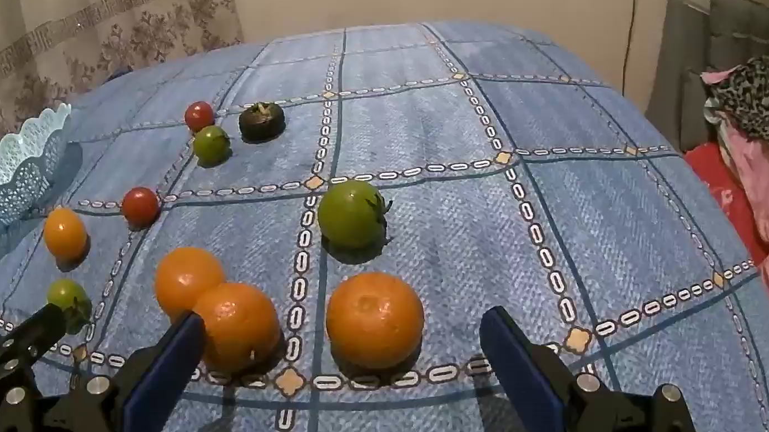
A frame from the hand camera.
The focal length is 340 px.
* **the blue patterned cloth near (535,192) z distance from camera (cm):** 17.8
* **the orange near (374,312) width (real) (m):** 0.036
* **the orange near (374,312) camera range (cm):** 11.7
